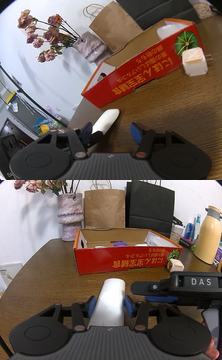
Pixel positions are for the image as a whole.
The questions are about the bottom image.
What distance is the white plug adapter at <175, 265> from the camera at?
Maybe 257 millimeters.

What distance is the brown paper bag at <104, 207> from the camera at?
Maybe 439 millimeters.

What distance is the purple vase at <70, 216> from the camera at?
Maybe 389 millimeters.

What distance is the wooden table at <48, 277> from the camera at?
Maybe 241 millimeters.

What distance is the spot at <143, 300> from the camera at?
Maybe 195 millimeters.

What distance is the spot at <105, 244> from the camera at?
Maybe 432 millimeters.

